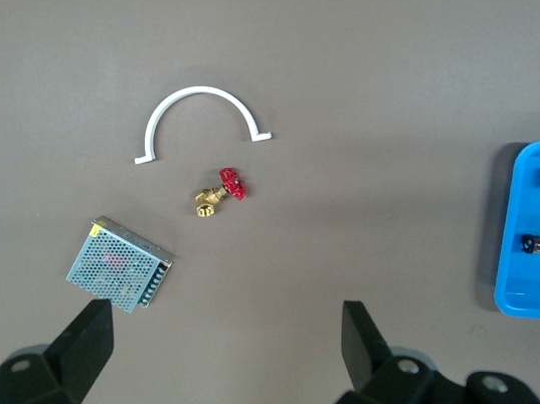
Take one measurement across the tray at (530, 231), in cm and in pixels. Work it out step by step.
True size ≈ 26.0 cm
Edge pixels: (532, 144), (532, 317)
Size in pixels = 317 - 144 = 173 px
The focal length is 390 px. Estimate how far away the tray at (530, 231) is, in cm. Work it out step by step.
Distance from the camera = focal length · true size / size in pixels = 390 · 26.0 / 173 = 58.6 cm
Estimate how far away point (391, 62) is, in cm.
56.0
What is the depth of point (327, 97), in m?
0.567
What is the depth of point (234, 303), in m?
0.613
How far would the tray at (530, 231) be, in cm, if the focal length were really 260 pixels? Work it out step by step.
Distance from the camera = focal length · true size / size in pixels = 260 · 26.0 / 173 = 39.1 cm
